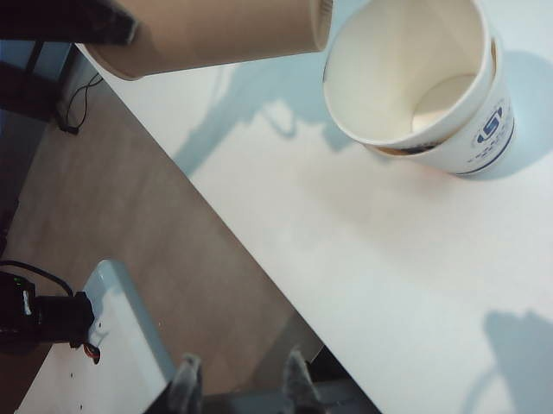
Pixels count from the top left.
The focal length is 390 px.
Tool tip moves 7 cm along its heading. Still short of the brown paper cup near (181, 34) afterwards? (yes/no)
yes
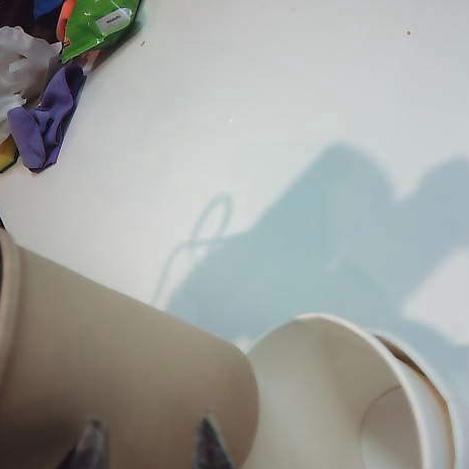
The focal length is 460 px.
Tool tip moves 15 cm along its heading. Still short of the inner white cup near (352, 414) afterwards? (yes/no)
no
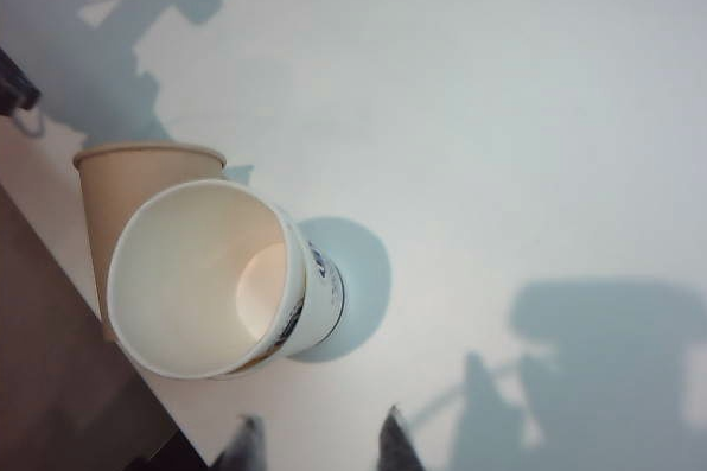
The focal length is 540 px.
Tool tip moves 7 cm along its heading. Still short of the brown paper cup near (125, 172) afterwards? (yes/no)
yes
